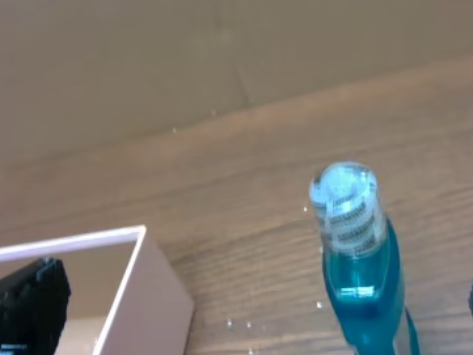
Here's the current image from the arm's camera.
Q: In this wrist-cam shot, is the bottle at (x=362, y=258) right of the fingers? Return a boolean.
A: True
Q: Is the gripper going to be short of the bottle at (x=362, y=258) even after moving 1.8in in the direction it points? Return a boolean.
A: True
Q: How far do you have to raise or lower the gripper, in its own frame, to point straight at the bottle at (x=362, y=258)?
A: Down by 2.7in
